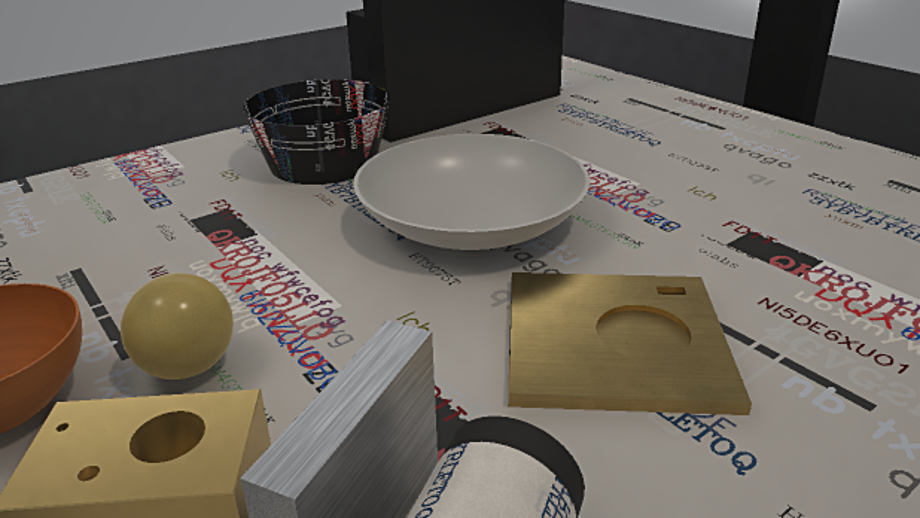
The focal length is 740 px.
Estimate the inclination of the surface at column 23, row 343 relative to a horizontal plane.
51 degrees
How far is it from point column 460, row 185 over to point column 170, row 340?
28.9 centimeters
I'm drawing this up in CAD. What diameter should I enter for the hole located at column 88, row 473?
0.7 centimeters
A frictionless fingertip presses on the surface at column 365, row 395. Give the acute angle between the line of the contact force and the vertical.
0 degrees
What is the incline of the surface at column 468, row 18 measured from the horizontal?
90 degrees
